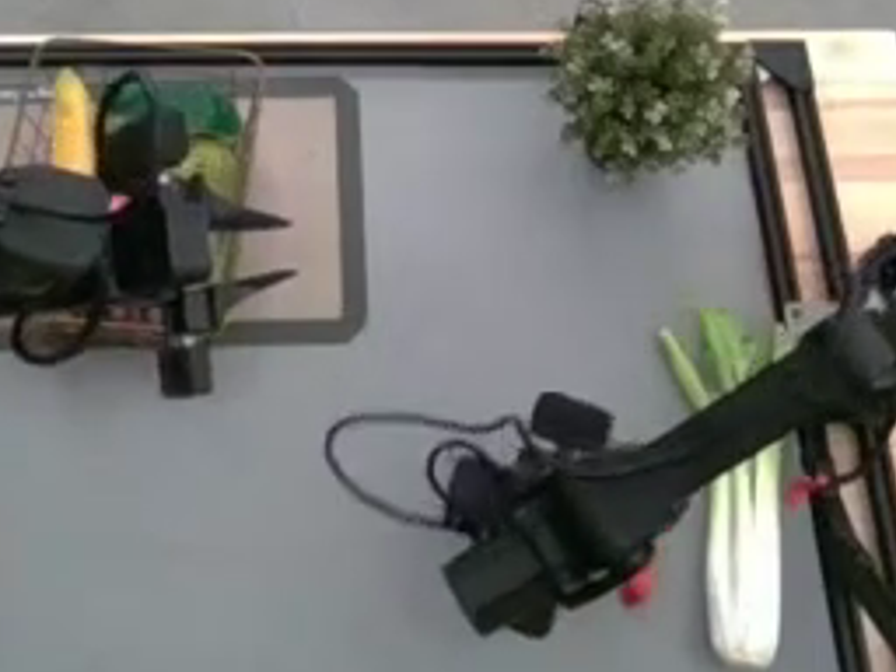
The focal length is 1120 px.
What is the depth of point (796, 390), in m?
0.660
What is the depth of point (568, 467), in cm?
72.4
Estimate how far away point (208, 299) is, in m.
0.716
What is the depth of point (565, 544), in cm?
74.2
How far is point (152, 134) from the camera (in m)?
0.715
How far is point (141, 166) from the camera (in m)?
0.728
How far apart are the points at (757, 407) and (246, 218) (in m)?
0.340
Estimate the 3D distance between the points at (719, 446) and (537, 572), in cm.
15.7
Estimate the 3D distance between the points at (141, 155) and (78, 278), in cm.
9.5
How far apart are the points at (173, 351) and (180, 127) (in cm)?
14.3
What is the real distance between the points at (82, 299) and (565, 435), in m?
0.413
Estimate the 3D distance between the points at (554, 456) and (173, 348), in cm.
36.0
